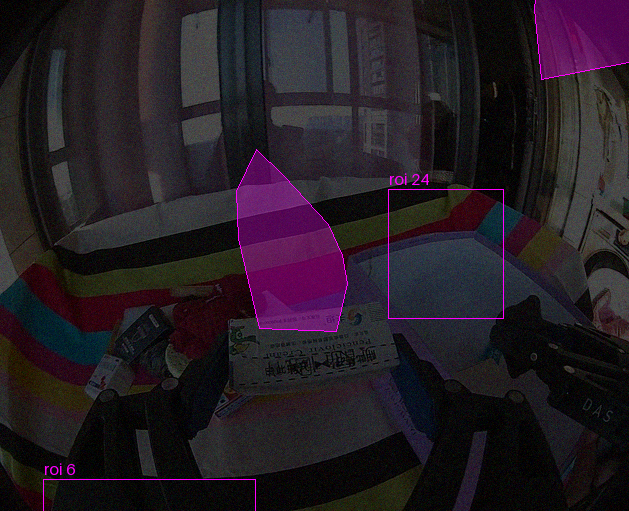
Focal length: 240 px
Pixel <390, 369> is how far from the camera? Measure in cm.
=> around 10 centimetres
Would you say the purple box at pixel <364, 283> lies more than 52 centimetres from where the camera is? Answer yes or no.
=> no
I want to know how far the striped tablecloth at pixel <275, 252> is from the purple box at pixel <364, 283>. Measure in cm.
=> around 18 centimetres
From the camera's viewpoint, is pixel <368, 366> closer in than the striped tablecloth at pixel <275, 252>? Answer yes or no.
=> yes
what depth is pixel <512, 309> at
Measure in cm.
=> around 12 centimetres
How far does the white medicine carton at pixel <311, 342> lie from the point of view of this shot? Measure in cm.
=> around 10 centimetres
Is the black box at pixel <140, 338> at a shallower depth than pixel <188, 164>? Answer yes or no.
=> yes
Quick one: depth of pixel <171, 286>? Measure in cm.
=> around 35 centimetres
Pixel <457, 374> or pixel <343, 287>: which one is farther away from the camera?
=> pixel <343, 287>
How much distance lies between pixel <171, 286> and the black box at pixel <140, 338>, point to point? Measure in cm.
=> around 12 centimetres
